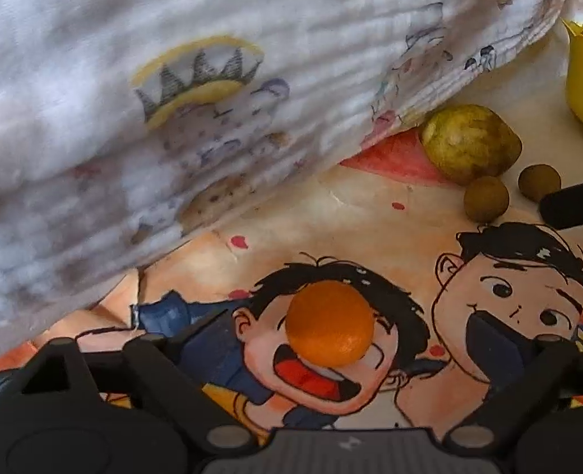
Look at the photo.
Input: Which is closest to the camera between the point at [397, 18] and the point at [313, 267]?
Output: The point at [397, 18]
Input: Which is closest to the camera between the point at [554, 399] and the point at [110, 185]?
Output: The point at [554, 399]
Input: Which is closest to the camera between the point at [44, 151] and the point at [286, 147]?
Output: The point at [44, 151]
Input: What's the depth to the point at [95, 116] (cm)?
Output: About 8.1 centimeters
